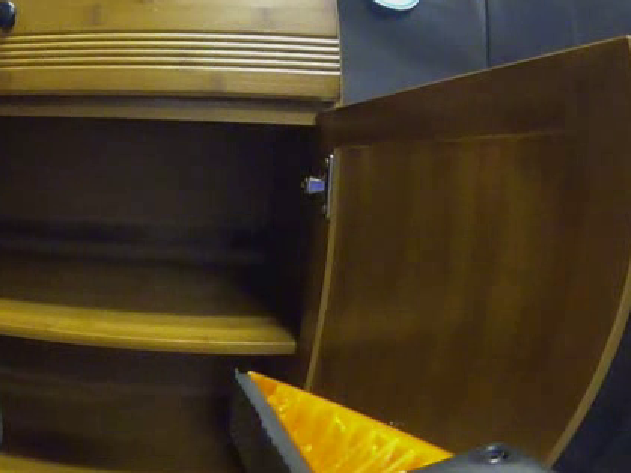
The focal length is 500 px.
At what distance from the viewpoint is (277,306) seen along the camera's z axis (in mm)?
513

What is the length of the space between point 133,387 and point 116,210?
344 mm

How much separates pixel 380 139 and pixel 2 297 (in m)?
0.39

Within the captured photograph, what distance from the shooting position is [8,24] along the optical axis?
273 mm

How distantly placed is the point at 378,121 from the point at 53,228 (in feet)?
1.83

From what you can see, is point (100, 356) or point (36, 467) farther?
point (100, 356)

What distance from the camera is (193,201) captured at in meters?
0.70

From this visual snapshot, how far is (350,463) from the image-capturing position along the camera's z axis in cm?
10.4

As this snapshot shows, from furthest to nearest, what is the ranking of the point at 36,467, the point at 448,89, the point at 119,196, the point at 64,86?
the point at 119,196 → the point at 36,467 → the point at 64,86 → the point at 448,89

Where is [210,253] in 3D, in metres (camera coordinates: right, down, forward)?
(-0.158, 0.030, 0.720)

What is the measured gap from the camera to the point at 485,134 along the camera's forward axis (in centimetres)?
20.7

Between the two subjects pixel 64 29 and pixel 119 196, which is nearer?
pixel 64 29

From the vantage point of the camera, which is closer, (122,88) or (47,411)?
(122,88)

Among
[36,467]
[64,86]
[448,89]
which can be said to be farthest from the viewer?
[36,467]

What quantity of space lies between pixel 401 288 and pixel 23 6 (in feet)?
1.17

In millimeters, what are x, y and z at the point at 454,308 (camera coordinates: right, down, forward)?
(71, 40, 232)

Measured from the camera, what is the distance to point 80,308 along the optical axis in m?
0.41

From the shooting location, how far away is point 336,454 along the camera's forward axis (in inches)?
4.28

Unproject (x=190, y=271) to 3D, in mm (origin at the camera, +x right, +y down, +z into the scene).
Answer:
(-164, 54, 627)

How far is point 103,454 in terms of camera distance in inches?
21.66

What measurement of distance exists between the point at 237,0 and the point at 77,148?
0.43 metres

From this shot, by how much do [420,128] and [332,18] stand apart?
16.8 cm

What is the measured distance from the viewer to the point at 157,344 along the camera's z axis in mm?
373
